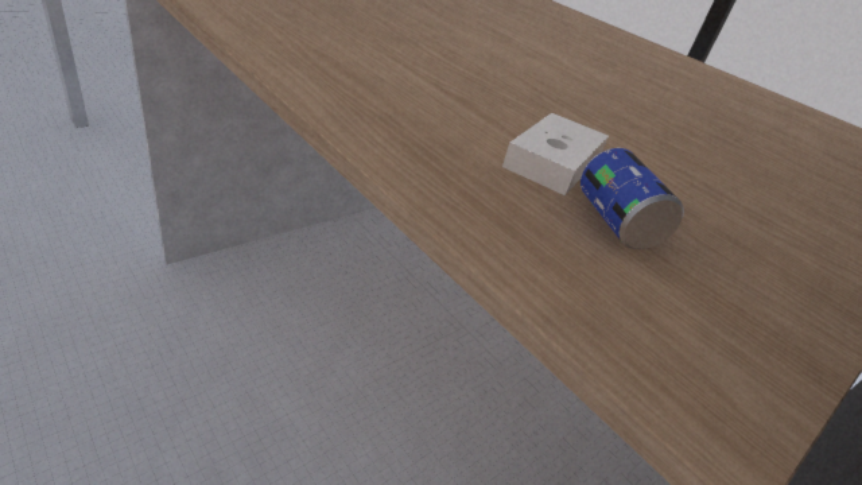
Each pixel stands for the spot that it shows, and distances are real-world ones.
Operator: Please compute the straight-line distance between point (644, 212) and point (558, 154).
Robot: 15.4 centimeters
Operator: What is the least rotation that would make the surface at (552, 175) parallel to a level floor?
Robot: 90 degrees
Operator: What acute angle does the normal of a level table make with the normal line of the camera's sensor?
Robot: 54 degrees
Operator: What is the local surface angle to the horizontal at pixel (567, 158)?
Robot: 1 degree
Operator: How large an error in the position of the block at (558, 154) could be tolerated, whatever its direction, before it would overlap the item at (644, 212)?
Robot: 0.9 centimeters
